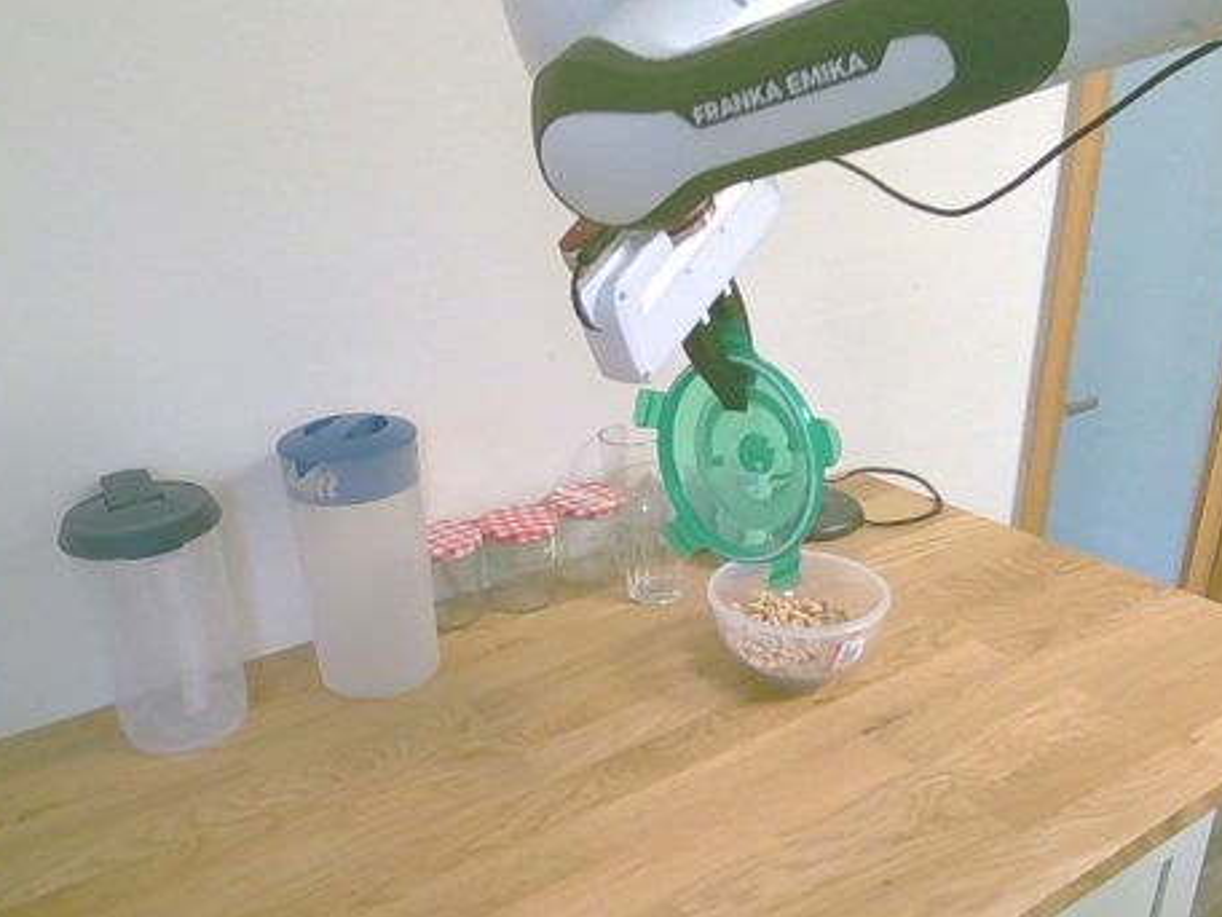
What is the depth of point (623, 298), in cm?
66.2
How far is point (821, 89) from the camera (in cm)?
43.3
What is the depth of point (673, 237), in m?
0.68
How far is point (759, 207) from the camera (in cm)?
74.0
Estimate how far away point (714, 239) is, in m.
0.71
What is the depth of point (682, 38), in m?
0.51
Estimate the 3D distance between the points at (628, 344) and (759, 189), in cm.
16.6
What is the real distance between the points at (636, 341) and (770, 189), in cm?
16.9
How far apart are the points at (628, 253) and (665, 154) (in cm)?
17.1
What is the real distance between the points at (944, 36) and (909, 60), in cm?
1.6
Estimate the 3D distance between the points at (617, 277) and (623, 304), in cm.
1.7
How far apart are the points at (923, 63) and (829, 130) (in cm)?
4.8
